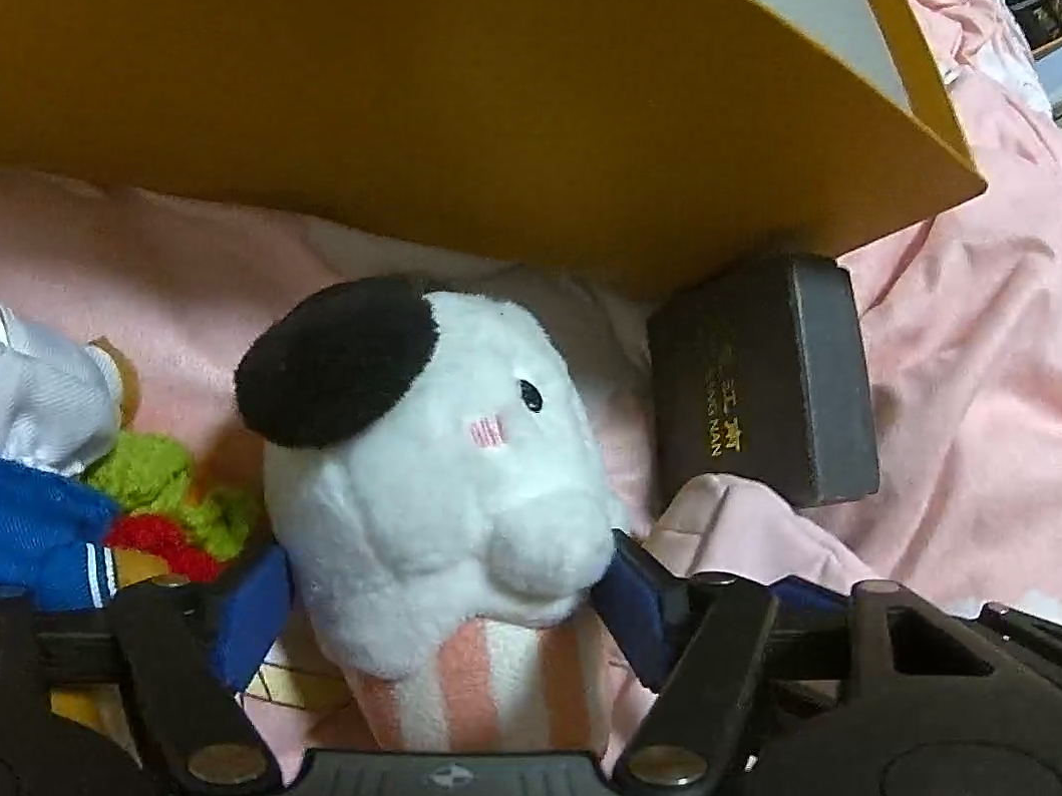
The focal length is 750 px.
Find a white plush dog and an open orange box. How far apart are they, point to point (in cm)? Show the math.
White plush dog: pixel (447, 481), depth ~ 12.0 cm
Open orange box: pixel (287, 30), depth ~ 12.4 cm
Difference across the image ~ 8.5 cm
Depth difference = 12.4 - 12.0 = 0.4 cm
Straight-line distance = sqrt(difference across the image**2 + depth difference**2) = sqrt(8.5**2 + 0.4**2) = 8.5 cm
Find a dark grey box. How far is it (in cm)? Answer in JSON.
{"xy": [767, 381], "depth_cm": 20.3}
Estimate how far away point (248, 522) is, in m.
0.16
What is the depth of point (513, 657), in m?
0.12
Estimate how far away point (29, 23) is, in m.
0.11
